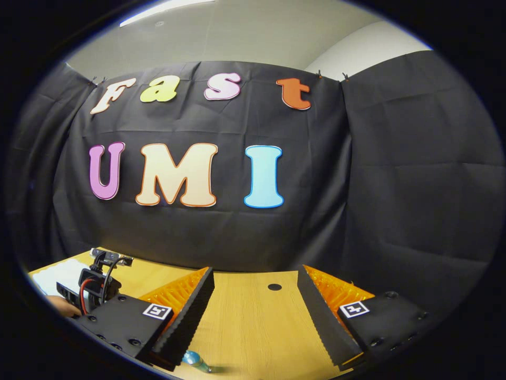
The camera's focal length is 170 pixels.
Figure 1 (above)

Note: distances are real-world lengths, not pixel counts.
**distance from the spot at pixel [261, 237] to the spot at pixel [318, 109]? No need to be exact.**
Approximately 83 centimeters.

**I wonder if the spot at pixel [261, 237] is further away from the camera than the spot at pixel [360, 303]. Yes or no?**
Yes.

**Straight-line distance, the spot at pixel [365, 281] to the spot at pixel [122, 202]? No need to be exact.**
Approximately 127 centimeters.

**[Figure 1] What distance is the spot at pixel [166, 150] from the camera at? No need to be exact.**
Approximately 67 centimeters.

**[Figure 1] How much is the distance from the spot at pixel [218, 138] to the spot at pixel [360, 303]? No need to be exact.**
Approximately 78 centimeters.

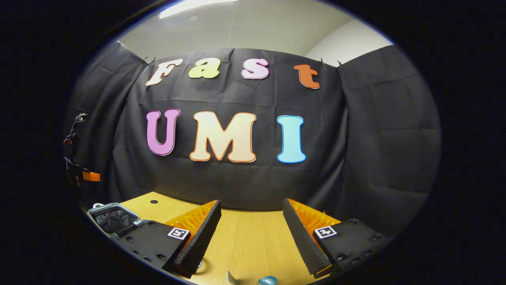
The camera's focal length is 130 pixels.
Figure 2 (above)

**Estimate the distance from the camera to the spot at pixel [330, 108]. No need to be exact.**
Approximately 75 centimeters.

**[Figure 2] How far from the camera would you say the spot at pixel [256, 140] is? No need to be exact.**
Approximately 69 centimeters.

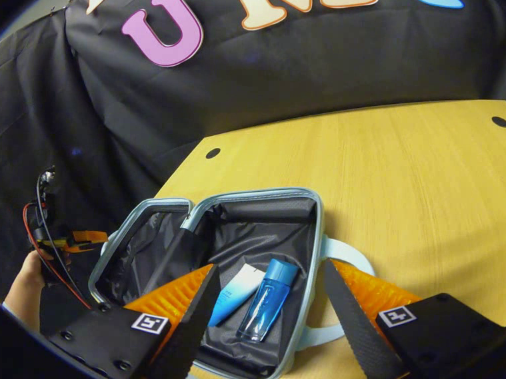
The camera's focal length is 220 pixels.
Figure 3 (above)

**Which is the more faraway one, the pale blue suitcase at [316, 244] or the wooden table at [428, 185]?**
The wooden table.

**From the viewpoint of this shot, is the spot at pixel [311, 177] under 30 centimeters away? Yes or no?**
No.

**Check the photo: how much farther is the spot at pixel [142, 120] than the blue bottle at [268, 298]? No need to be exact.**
Approximately 47 centimeters.

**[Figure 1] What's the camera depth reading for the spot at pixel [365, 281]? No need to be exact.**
Approximately 60 centimeters.

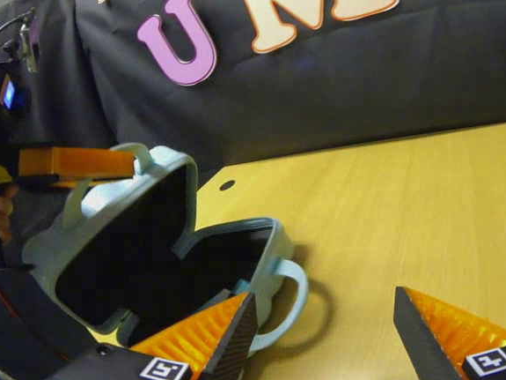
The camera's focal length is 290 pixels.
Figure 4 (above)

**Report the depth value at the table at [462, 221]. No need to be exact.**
Approximately 33 centimeters.

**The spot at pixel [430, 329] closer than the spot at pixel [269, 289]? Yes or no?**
Yes.

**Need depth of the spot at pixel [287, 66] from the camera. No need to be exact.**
Approximately 63 centimeters.

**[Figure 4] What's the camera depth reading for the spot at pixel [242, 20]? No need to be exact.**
Approximately 60 centimeters.

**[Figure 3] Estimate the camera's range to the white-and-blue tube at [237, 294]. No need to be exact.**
Approximately 28 centimeters.

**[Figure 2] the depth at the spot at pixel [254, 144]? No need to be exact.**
Approximately 69 centimeters.

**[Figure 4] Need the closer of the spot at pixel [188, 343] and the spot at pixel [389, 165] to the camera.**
The spot at pixel [188, 343].

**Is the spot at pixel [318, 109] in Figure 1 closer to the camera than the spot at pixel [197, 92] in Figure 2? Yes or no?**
No.

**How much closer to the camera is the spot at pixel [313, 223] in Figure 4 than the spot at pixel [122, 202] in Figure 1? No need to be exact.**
11 centimeters.

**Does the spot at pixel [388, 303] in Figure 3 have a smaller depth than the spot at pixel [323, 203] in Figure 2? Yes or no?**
Yes.

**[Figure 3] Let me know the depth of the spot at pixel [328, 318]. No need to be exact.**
Approximately 22 centimeters.

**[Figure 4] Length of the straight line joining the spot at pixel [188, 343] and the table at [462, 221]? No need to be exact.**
Approximately 40 centimeters.

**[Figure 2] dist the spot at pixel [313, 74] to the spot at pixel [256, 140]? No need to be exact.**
Approximately 77 centimeters.

